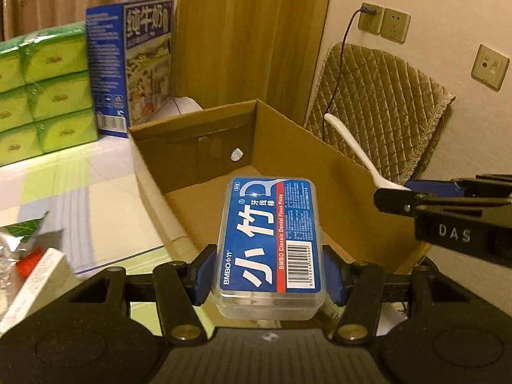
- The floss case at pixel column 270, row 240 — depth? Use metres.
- 0.142 metres from the camera.
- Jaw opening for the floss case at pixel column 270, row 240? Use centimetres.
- Close to 5.2 centimetres.
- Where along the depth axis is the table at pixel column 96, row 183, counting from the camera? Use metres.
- I'd say 0.432 metres.
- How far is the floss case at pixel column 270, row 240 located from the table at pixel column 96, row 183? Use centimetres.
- They're about 42.0 centimetres apart.
